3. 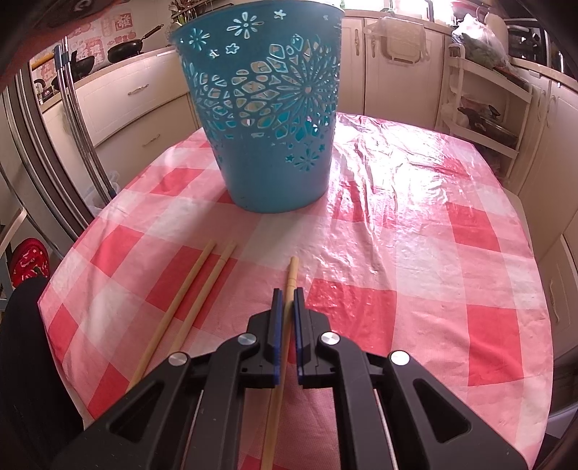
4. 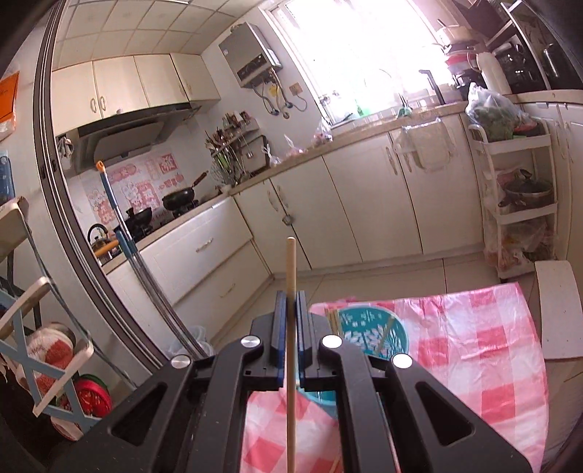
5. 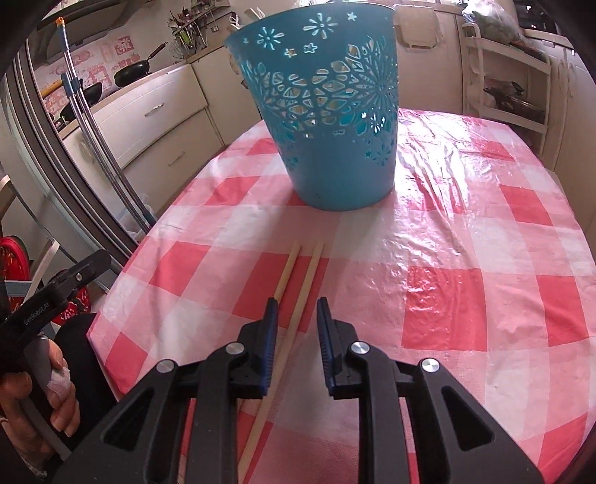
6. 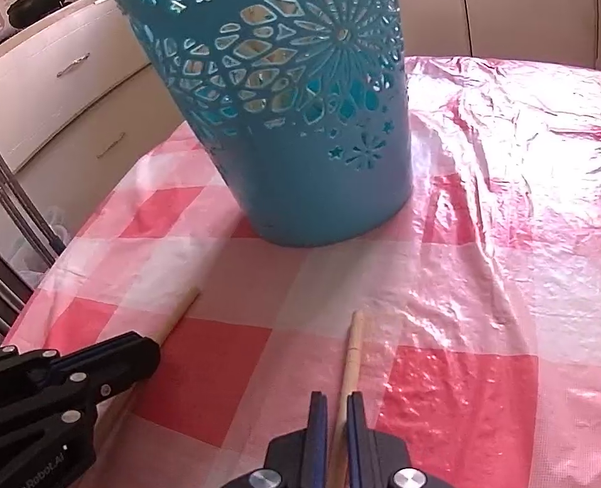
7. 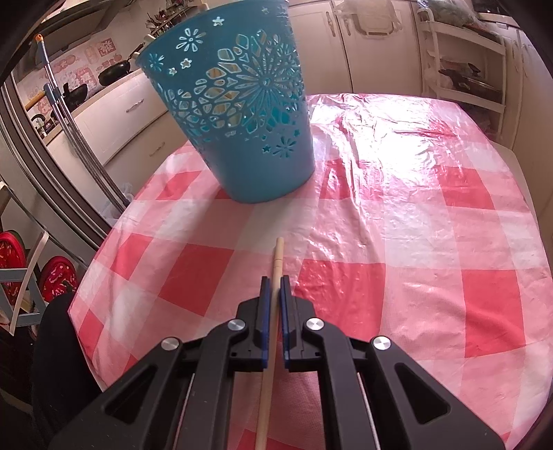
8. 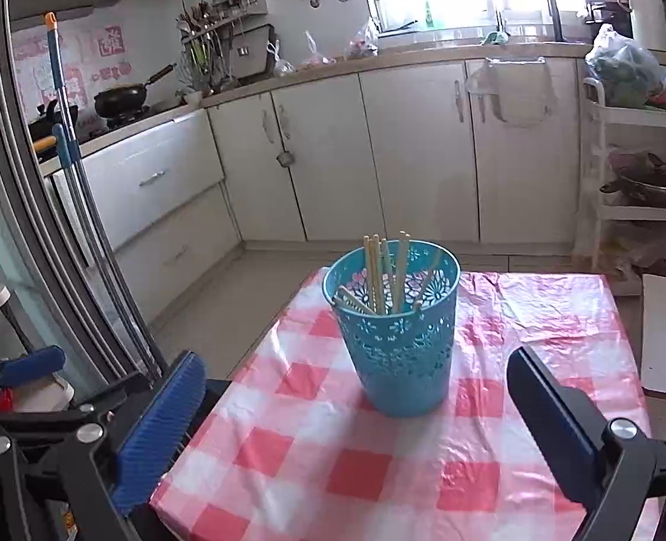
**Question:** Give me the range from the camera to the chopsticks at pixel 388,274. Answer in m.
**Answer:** Roughly 0.407 m.

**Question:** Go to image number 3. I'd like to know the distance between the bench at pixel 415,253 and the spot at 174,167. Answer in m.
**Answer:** Roughly 0.298 m.

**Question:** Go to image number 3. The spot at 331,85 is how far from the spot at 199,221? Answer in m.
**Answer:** Roughly 0.154 m.

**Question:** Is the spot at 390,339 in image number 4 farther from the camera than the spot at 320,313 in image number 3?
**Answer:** Yes.

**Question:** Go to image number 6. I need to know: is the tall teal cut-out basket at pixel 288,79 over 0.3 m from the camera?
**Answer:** No.

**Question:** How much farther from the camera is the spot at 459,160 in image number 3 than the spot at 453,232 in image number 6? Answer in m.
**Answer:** 0.055 m.

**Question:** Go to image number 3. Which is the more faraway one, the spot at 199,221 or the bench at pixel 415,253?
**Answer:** The spot at 199,221.

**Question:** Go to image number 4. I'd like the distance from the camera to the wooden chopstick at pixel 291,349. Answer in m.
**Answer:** Roughly 0.110 m.

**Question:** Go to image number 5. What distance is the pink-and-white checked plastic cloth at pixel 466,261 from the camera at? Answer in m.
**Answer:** Roughly 0.126 m.

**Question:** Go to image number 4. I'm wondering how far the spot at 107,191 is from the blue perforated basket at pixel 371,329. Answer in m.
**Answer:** Roughly 0.707 m.

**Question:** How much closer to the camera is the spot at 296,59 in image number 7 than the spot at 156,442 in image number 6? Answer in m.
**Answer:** 0.023 m.

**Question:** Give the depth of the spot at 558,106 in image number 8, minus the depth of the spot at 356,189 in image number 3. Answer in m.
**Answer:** 0.736 m.

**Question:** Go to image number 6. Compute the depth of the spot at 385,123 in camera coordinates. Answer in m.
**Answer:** Roughly 0.161 m.

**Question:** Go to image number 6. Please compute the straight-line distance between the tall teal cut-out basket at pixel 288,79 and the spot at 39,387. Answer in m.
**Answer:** Roughly 0.151 m.

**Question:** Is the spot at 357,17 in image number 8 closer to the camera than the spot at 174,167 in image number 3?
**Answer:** No.

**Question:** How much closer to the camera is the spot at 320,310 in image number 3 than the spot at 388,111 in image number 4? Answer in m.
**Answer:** 1.131 m.

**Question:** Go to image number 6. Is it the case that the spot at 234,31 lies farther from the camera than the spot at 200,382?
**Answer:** No.

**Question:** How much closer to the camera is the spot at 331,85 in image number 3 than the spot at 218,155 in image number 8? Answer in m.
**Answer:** 1.451 m.

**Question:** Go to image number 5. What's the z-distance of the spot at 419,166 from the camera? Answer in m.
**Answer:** Roughly 0.205 m.

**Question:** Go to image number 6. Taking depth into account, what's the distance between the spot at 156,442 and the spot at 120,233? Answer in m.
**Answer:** Roughly 0.182 m.

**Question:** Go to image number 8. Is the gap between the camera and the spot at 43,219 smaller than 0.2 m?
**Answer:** No.

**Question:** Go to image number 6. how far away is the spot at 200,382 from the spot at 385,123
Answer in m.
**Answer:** Roughly 0.137 m.

